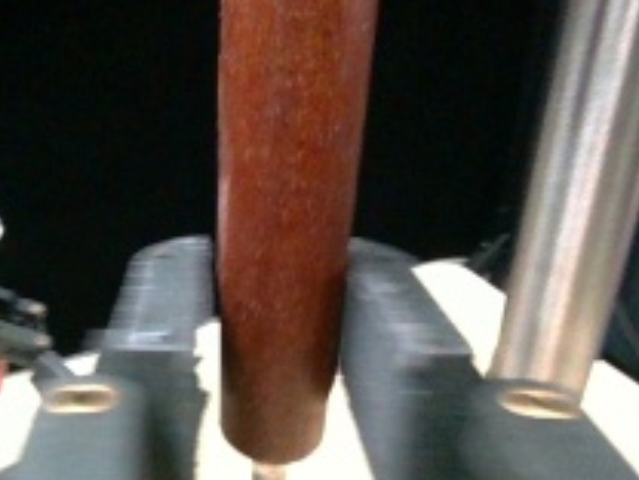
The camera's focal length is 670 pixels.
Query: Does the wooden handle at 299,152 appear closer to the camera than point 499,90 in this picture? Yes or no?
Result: yes
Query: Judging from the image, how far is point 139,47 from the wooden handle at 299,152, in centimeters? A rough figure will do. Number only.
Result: 98
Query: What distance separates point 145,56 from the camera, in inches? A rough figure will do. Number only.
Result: 39
